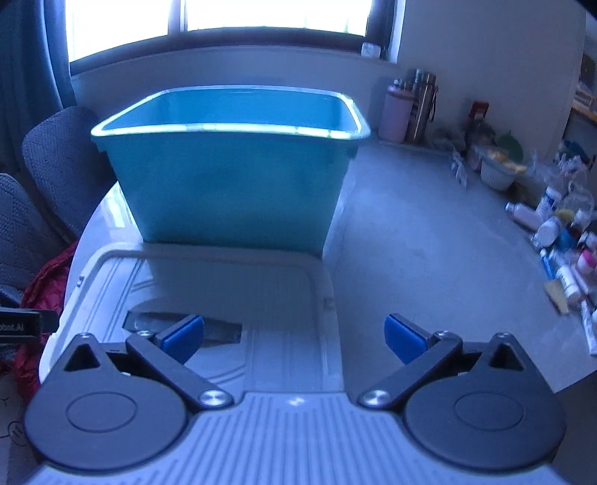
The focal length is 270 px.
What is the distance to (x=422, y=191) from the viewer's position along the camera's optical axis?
0.536 metres

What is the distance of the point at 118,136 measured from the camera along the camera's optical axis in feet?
0.735

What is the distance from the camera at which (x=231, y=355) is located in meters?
0.243

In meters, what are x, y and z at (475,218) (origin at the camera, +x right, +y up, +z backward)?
(0.370, 0.065, -0.480)

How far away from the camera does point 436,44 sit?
1.935 feet

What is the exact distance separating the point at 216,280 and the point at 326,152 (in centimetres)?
18.3

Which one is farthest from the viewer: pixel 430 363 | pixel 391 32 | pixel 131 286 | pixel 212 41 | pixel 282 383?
pixel 212 41

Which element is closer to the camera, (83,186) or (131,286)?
(131,286)

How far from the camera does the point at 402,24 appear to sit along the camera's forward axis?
1.870ft

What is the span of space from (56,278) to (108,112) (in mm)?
617

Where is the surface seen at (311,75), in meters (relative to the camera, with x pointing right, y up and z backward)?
(0.051, 0.524, -0.712)

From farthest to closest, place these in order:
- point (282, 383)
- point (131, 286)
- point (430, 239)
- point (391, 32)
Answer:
1. point (391, 32)
2. point (430, 239)
3. point (131, 286)
4. point (282, 383)

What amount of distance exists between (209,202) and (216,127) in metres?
0.092

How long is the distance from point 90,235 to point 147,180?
19.6 cm

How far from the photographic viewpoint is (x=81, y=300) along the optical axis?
0.850 ft

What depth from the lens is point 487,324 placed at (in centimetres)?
29.6

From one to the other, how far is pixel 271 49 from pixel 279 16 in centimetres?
21.8

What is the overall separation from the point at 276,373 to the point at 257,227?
164 mm

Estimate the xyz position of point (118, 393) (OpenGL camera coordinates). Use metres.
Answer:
(-0.041, -0.033, -0.049)

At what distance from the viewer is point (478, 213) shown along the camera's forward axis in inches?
19.61

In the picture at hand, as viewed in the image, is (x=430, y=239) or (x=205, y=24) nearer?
(x=430, y=239)

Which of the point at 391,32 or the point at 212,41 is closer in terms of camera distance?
the point at 391,32

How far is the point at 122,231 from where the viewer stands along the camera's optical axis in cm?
37.6
